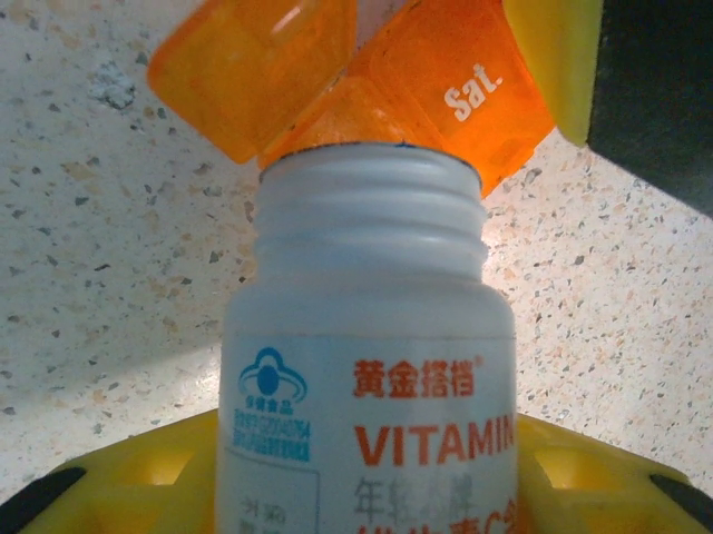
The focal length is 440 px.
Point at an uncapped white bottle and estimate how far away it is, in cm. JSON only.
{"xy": [368, 367], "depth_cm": 5.0}
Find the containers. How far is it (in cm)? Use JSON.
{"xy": [451, 106], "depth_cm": 8.4}
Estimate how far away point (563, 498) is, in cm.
5.4
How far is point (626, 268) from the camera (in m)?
0.149
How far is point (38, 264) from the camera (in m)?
0.092
